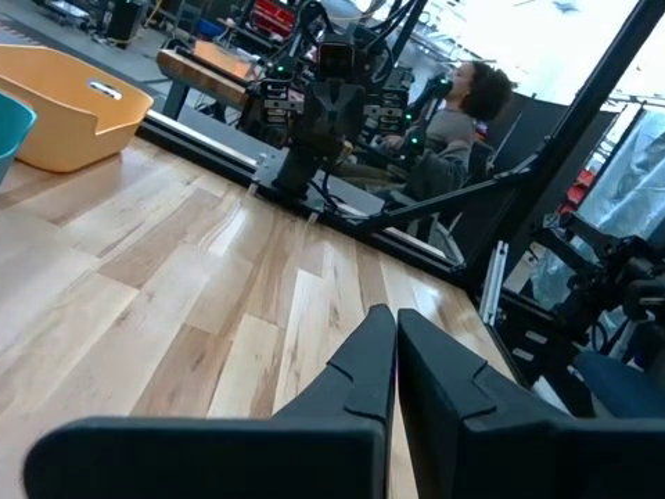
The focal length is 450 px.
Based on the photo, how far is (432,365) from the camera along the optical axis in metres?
0.074

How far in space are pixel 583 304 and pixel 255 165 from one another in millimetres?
660

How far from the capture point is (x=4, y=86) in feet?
1.434

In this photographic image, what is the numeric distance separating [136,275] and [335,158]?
1.302 ft

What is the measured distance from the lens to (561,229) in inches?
32.04

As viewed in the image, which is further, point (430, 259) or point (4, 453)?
point (430, 259)

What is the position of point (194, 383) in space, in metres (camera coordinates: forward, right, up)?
(0.323, -0.097, -0.095)

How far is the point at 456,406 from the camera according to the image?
0.205 ft

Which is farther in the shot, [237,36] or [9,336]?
[237,36]

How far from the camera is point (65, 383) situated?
278 mm

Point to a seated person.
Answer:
[460,111]

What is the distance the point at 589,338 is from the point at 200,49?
1.782 meters

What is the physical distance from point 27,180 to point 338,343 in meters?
0.346

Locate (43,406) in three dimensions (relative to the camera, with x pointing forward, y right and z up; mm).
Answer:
(258, -161, -88)

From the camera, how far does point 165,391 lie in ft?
1.003

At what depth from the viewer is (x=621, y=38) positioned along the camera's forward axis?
2.134 ft

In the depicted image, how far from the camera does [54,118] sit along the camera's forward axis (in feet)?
1.484

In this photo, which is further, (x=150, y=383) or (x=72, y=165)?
(x=72, y=165)
